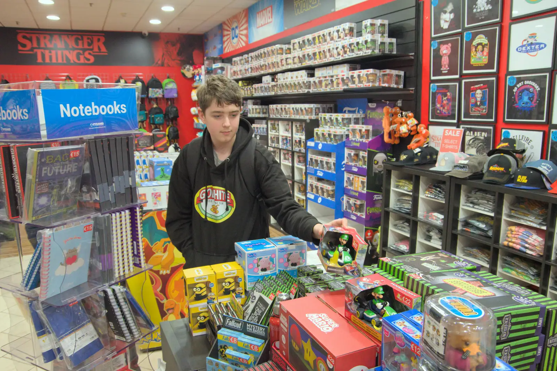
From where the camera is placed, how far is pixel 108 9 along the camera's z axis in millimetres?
7203

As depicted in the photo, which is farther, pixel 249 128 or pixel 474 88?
pixel 474 88

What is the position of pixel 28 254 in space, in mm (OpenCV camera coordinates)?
(-1060, 295, 1670)

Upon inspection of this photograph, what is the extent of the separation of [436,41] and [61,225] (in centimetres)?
350

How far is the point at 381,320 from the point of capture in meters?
1.13

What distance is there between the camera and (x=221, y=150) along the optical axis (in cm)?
212

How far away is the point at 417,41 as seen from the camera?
388 cm

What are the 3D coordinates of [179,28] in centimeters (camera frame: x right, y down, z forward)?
(-236, -373, 934)

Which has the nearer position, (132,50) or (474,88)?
(474,88)

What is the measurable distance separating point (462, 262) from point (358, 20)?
3.94m

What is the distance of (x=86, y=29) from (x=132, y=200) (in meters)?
8.72

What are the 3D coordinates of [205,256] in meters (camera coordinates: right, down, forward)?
(-0.39, 0.38, 2.12)

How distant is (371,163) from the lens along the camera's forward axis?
4.15 metres

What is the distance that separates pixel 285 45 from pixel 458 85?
123 inches

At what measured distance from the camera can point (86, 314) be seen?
1847mm

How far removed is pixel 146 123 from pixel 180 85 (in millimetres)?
1305

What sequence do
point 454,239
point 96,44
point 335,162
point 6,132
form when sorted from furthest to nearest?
point 96,44 → point 335,162 → point 454,239 → point 6,132

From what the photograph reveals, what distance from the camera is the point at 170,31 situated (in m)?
9.74

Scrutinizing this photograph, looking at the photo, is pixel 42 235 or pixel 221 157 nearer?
pixel 42 235

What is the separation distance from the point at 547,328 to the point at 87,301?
1.85 m

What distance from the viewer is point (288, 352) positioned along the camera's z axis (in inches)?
49.7

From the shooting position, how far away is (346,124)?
4680 millimetres

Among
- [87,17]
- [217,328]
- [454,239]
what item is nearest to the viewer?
[217,328]
